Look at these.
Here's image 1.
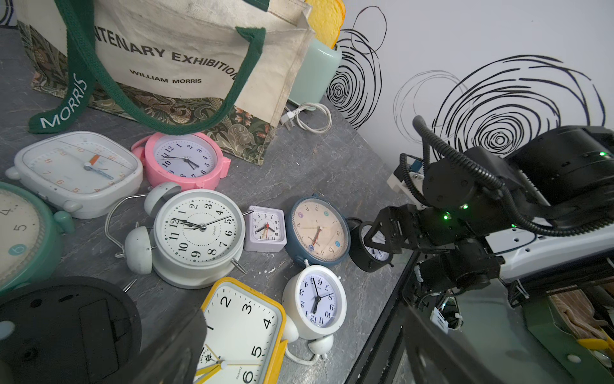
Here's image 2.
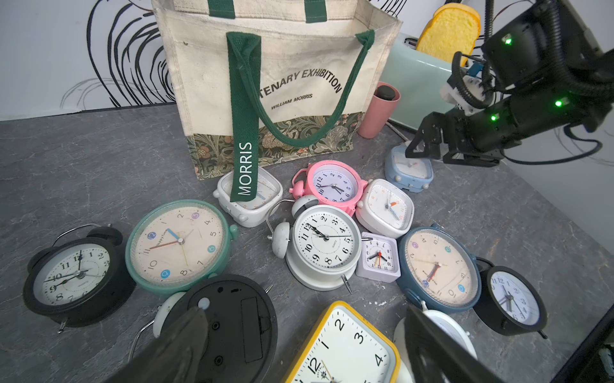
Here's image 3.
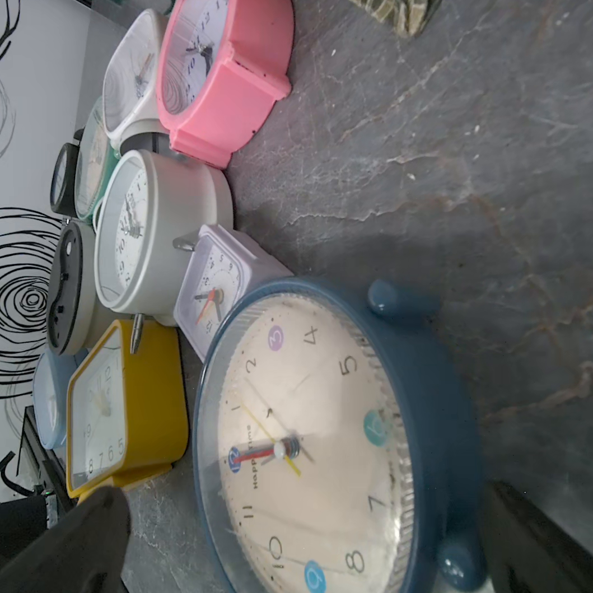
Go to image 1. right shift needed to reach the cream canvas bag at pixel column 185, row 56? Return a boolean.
false
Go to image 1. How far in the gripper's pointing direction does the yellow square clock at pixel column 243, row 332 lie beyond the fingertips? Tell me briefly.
Approximately 9.0 cm.
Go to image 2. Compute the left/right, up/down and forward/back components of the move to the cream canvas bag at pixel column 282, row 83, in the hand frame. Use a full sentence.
Move 3.1 cm to the left, 8.2 cm up and 27.2 cm forward.
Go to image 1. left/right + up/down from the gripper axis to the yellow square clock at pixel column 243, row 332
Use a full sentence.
Move the gripper 7.1 cm to the left and 15.4 cm down.
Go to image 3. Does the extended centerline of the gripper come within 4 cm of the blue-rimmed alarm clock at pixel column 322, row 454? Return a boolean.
true
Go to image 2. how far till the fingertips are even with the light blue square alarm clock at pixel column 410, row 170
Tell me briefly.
35.9 cm in the pointing direction.
